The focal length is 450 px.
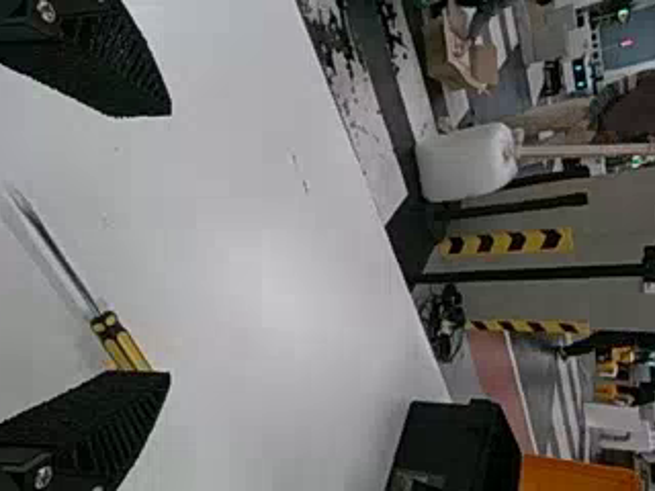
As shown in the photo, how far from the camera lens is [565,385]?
657.6cm

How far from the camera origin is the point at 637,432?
827.8cm

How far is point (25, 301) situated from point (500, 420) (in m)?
0.672

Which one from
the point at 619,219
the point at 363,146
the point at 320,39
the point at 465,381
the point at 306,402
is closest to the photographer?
the point at 306,402

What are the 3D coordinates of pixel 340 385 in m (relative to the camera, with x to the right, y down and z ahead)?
(0.018, 0.188, 0.595)

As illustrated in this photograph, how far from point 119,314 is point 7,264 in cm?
8.7

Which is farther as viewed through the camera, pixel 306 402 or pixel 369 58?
pixel 369 58

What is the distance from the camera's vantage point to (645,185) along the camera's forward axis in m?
2.430

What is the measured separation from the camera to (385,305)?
2.326 feet

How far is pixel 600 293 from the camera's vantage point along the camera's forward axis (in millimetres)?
2525

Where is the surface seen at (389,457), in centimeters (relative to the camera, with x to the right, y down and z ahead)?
(9.7, 32.8, 68.3)

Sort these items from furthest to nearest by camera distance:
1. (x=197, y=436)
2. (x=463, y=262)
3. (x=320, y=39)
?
1. (x=463, y=262)
2. (x=320, y=39)
3. (x=197, y=436)

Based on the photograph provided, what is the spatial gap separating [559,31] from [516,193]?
4.282 m

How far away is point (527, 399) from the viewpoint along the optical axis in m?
4.566

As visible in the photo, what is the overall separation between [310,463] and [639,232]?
244.9 cm

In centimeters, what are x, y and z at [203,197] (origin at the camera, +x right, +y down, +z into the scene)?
(-11.9, -4.7, 43.1)

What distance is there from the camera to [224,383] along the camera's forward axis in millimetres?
435

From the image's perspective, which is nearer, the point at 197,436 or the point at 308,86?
the point at 197,436

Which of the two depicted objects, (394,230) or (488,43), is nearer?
(394,230)

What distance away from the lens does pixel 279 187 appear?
0.521 meters

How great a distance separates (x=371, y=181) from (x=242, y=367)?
186.4cm

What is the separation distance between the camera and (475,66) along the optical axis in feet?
10.927

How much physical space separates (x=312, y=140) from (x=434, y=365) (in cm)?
50.9
